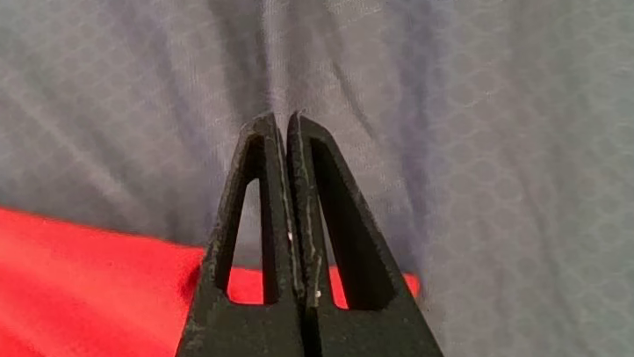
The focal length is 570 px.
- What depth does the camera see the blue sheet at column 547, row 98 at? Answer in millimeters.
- approx. 177 mm
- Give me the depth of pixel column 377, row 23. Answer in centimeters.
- approx. 18 cm
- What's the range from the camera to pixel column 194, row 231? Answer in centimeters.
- approx. 20 cm
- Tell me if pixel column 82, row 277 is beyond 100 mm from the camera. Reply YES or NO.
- YES
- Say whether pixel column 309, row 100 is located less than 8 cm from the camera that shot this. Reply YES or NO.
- NO
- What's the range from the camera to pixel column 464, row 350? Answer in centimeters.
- approx. 19 cm
